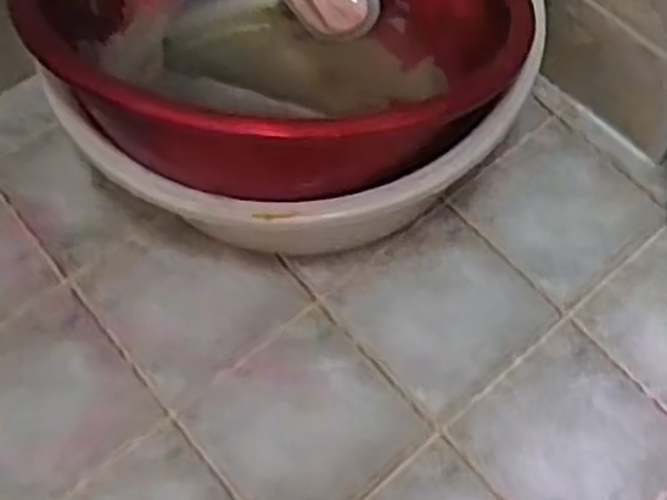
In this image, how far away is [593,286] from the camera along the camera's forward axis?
747 mm

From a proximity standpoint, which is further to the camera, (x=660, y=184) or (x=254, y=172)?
(x=660, y=184)

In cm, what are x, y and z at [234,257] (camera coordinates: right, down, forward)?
(-8.4, 0.5, 77.3)

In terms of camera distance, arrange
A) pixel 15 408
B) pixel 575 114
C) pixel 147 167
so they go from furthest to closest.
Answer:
pixel 575 114 > pixel 15 408 > pixel 147 167

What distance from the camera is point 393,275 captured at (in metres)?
0.754

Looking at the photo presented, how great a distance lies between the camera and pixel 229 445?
0.700 meters

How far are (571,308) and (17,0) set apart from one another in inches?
19.33

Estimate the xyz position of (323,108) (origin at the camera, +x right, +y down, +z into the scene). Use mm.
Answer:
(-9, -128, 791)

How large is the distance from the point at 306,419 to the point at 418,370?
97 millimetres

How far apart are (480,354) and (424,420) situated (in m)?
0.072

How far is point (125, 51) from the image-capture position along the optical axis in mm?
742

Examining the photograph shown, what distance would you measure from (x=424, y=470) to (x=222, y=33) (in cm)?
43.0

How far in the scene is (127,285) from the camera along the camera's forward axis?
2.513ft

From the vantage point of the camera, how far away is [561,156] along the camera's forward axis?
2.655ft

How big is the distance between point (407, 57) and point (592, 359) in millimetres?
321

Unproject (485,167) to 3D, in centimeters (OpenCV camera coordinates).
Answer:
(14.2, -7.7, 80.7)

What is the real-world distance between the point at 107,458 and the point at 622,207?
481 mm

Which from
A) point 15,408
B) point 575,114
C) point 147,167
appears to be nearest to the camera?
point 147,167

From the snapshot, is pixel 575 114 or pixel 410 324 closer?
pixel 410 324

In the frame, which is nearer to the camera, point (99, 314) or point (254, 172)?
point (254, 172)

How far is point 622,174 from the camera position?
31.26 inches

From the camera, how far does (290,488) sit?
2.249 feet

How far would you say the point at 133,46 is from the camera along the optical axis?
750mm
